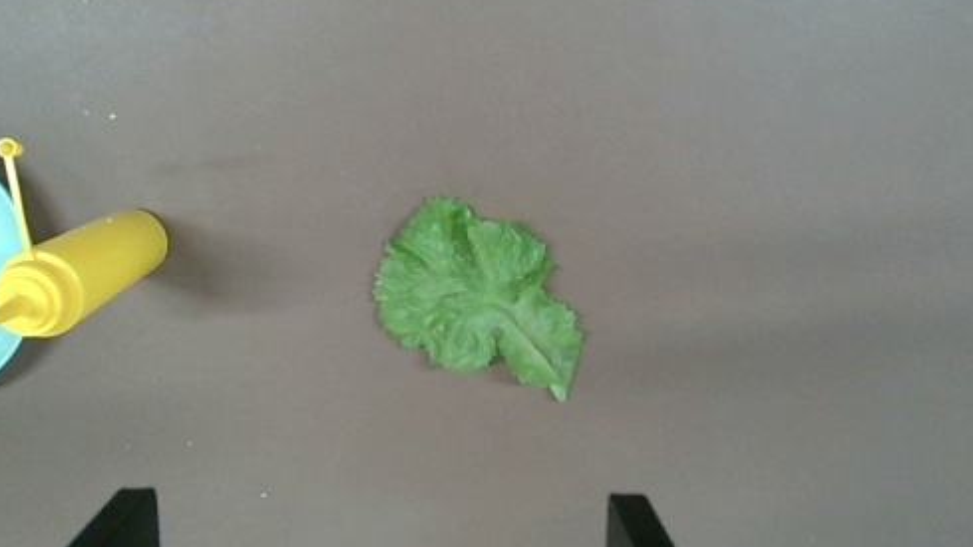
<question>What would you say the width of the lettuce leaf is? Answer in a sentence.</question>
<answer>That'd be about 142 mm.</answer>
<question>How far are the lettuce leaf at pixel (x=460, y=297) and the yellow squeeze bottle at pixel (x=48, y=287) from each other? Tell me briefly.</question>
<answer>Around 258 mm, point to point.</answer>
